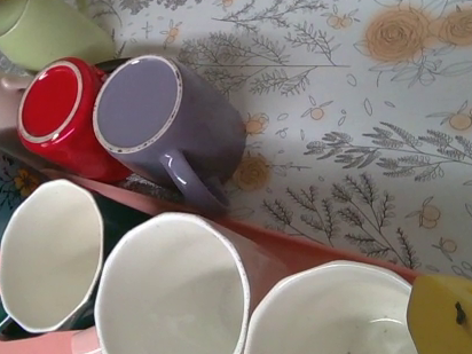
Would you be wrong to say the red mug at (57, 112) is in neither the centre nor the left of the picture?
yes
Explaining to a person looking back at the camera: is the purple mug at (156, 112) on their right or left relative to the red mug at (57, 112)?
left
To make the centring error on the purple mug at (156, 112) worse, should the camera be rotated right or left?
right
